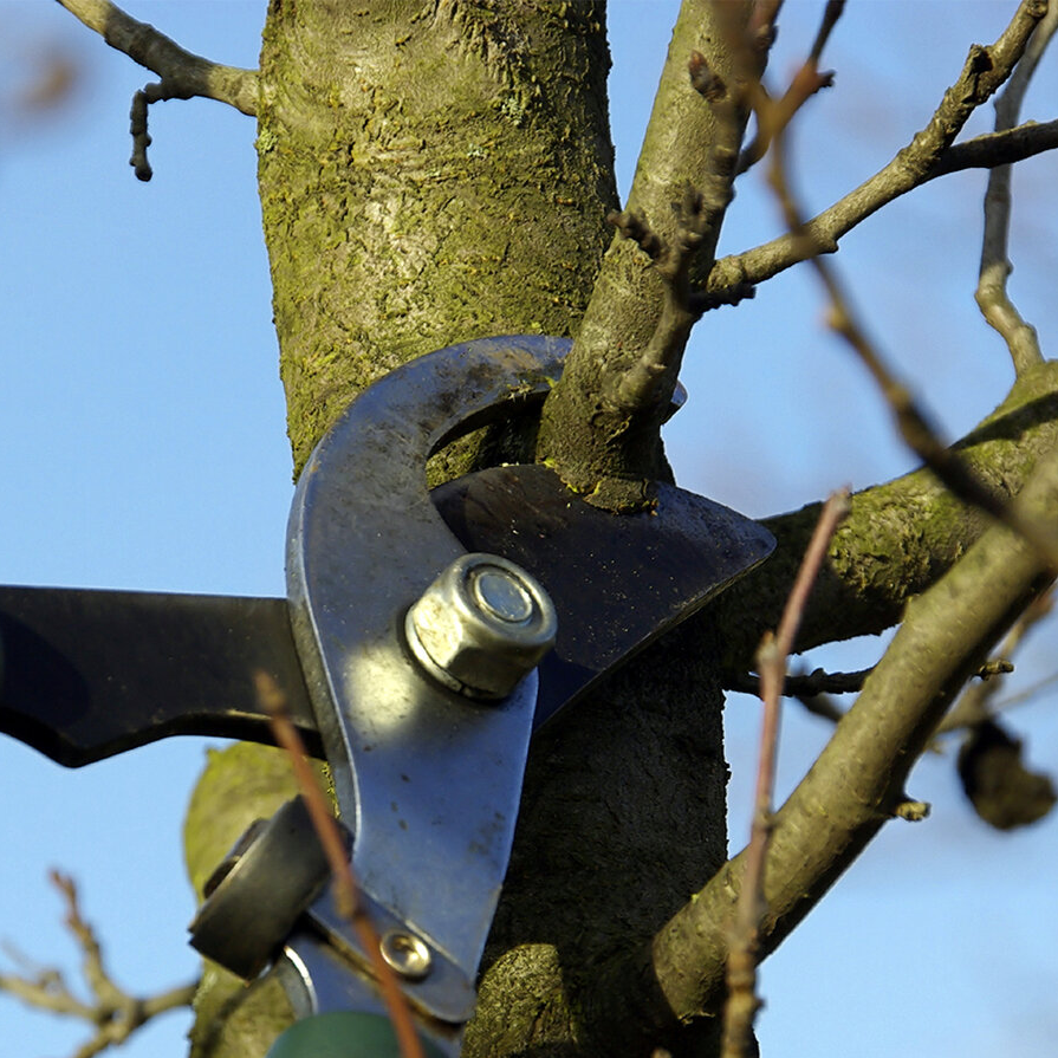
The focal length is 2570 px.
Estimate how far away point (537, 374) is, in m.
0.394
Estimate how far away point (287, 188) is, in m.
0.442
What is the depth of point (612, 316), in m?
0.379
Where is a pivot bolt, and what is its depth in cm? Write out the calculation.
Pixel: (481, 625)
Opposite edges: (417, 660), (545, 591)
Size in the image = sqrt((545 - 417)^2 + (660 - 591)^2) = 145 px
Actual size: about 2.0 cm
Distance from the camera = focal length * actual size / size in the image = 2570 * 2.0 / 145 = 35.4 cm
